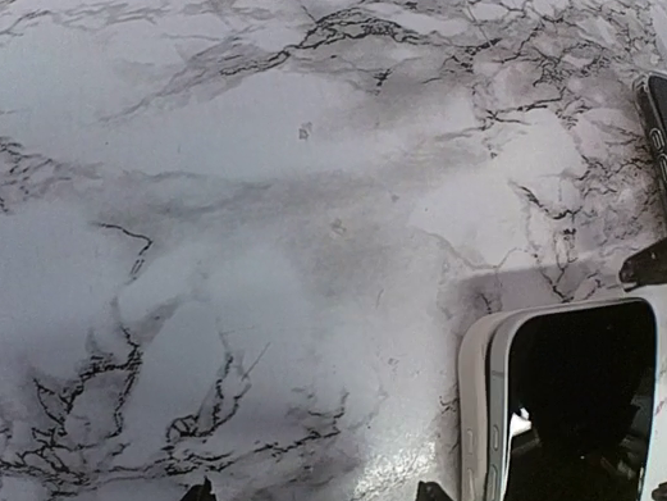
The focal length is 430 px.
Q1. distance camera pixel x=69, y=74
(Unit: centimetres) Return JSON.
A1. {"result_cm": 10.0}

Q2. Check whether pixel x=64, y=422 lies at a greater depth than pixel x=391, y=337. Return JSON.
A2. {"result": false}

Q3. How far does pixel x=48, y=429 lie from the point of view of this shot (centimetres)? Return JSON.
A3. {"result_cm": 8.7}

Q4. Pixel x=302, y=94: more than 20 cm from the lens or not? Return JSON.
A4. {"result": false}

